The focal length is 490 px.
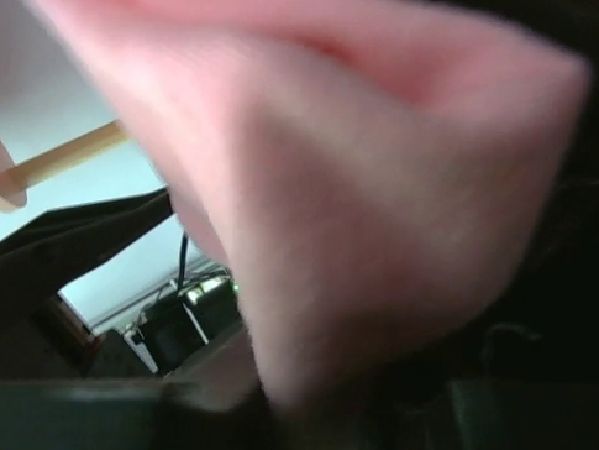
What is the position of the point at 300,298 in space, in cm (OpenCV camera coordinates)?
(0.0, 1.1, 7.1)

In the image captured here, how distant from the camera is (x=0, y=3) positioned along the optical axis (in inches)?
22.39

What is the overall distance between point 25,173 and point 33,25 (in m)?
0.181

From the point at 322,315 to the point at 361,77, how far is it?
0.035 metres

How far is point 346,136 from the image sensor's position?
0.063m

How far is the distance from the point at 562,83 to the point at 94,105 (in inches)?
28.49

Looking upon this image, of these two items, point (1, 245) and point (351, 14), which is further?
point (1, 245)

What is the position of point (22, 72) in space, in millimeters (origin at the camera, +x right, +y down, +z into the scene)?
(-346, -191, 623)

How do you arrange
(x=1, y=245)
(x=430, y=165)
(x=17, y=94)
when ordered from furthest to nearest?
(x=17, y=94), (x=1, y=245), (x=430, y=165)

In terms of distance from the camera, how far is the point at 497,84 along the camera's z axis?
0.206 feet

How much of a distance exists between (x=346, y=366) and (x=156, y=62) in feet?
0.176

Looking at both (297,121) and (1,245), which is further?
(1,245)

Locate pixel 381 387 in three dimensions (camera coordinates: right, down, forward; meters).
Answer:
(0.014, 0.027, 0.080)

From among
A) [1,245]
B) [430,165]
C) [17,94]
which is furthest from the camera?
[17,94]

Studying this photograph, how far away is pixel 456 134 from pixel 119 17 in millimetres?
56

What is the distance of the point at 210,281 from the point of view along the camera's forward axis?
605 mm

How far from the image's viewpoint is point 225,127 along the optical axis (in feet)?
0.213

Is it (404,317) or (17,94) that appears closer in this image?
(404,317)

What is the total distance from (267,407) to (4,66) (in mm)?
674

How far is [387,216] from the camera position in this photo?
0.066 meters

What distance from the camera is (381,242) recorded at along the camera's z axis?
0.068m

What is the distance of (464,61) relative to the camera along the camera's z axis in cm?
6.5

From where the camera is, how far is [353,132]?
0.206 ft
